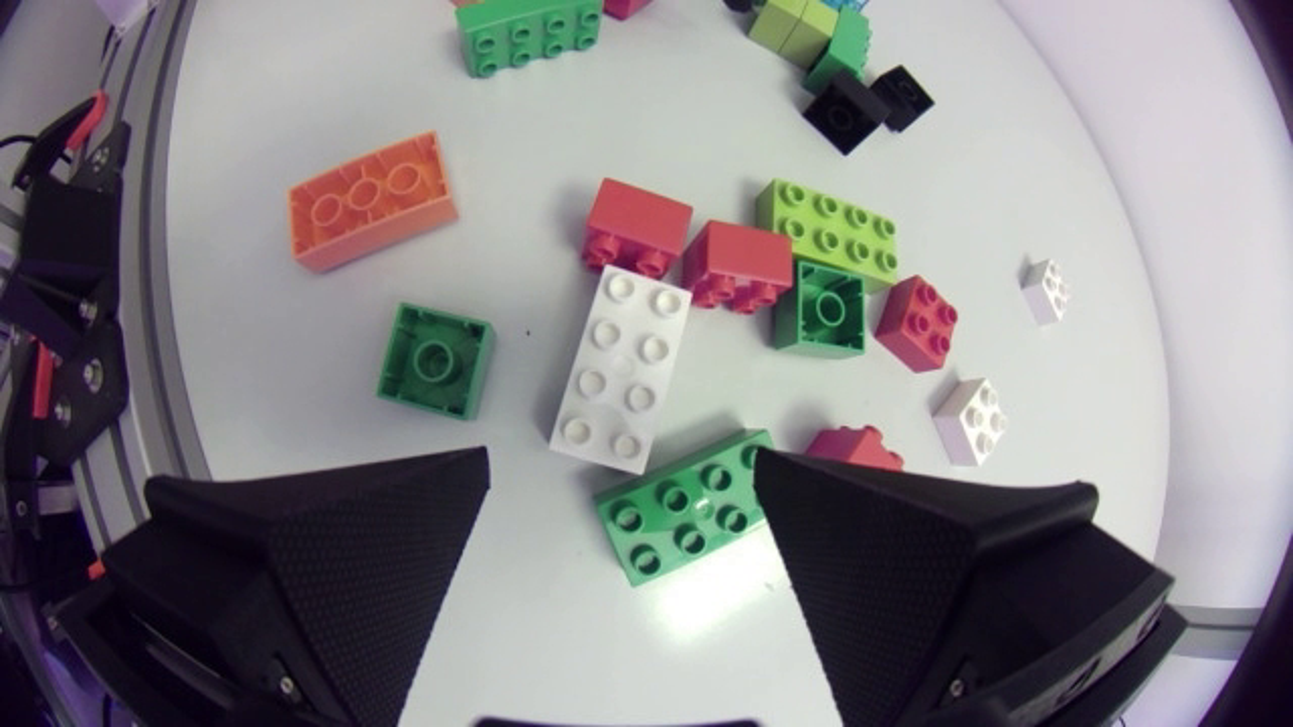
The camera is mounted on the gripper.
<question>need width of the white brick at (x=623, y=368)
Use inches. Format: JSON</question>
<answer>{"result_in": 1.2}</answer>
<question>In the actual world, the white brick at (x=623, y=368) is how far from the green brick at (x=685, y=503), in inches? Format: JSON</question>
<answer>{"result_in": 1.9}</answer>
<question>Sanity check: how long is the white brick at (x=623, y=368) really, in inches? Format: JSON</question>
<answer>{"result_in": 2.5}</answer>
